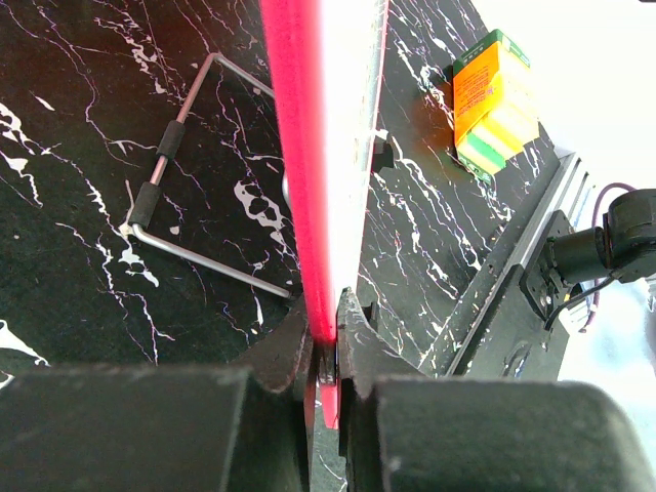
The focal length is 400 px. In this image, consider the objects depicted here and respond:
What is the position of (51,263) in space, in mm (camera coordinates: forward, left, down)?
(196, 137, 7)

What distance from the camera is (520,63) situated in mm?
476

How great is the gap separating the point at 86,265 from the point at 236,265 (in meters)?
0.08

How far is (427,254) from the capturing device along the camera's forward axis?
378mm

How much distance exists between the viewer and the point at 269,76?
1.047ft

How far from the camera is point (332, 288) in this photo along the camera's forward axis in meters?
0.09

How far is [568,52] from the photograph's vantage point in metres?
0.63

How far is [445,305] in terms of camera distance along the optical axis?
37.3cm

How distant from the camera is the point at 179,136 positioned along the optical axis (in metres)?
0.25

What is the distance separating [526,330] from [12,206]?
0.46 m

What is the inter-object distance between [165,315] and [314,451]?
0.417ft

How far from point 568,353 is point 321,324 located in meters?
0.50

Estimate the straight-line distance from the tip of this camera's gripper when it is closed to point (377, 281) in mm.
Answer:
184

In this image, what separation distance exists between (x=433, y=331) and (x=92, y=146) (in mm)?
291

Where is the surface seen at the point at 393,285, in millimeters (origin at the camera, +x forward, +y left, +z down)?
(339, -54, 30)

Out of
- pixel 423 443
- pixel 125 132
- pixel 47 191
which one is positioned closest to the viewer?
pixel 423 443

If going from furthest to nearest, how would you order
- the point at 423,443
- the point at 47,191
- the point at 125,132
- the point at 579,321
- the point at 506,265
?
1. the point at 579,321
2. the point at 506,265
3. the point at 125,132
4. the point at 47,191
5. the point at 423,443

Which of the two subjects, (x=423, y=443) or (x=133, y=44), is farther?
(x=133, y=44)

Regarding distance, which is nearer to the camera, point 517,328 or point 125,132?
point 125,132

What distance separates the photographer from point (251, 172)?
0.28 metres

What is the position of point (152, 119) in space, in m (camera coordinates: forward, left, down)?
(0.249, 0.111, -0.082)

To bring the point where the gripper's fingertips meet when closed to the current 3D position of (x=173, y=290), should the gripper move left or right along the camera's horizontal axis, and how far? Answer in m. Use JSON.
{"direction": "left", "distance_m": 0.087}

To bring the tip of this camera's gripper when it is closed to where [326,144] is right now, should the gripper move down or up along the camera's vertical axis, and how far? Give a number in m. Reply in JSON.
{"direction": "up", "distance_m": 0.034}

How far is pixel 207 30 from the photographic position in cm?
29.5

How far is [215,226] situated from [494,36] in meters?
0.43

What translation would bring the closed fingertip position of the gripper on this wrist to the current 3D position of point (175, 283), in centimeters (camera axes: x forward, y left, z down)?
(8.0, 8.7, 0.0)

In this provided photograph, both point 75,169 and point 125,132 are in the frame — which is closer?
point 75,169
